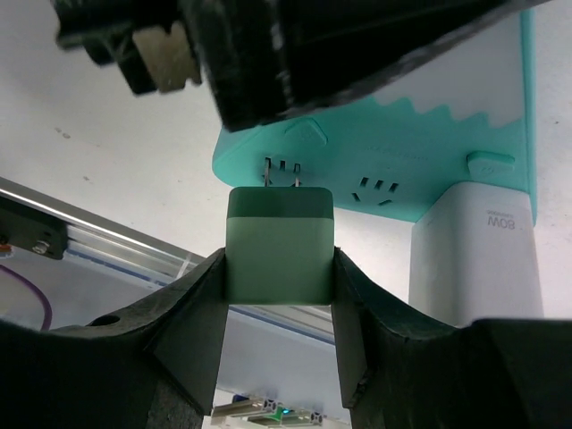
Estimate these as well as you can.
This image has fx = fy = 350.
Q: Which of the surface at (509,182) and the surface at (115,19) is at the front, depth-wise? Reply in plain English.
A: Should be the surface at (115,19).
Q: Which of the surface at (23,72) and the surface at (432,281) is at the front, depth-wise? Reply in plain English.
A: Should be the surface at (432,281).
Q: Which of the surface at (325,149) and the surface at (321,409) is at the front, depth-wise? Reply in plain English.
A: Should be the surface at (325,149).
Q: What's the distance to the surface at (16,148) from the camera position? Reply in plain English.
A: 22.9cm, roughly.
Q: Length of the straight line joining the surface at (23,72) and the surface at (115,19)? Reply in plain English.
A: The distance is about 18.3cm.
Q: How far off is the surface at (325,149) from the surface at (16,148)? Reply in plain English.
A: Estimated: 21.7cm.
